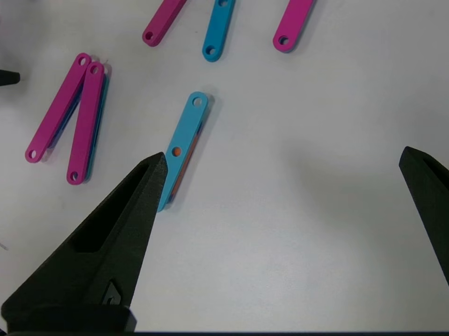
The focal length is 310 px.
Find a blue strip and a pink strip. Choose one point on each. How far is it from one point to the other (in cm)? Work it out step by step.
Blue strip: pixel (217, 29), depth ≈ 29.2 cm
Pink strip: pixel (49, 126), depth ≈ 31.9 cm
Difference across the image ≈ 20.2 cm
Depth difference = 31.9 − 29.2 = 2.7 cm
Straight-line distance = √(difference across the image² + depth difference²) = √(20.2² + 2.7²) = 20.4 cm
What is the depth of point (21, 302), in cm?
6.2
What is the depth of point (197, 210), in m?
0.28
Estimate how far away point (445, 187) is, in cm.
9.6
